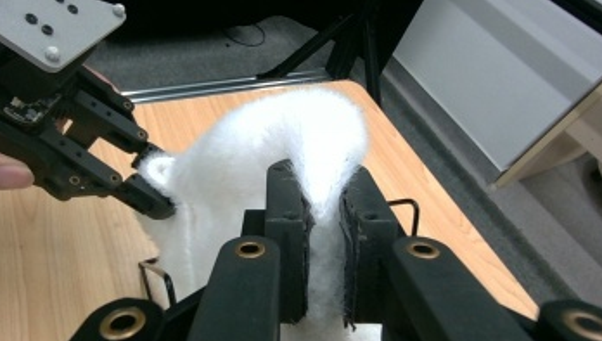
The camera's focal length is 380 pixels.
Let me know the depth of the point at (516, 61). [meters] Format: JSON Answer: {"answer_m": 1.27}
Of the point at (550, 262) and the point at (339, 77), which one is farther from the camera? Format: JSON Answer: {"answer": "point at (339, 77)"}
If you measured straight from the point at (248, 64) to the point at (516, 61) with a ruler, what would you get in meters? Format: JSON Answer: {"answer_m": 0.99}
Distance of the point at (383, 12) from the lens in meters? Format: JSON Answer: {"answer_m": 1.44}
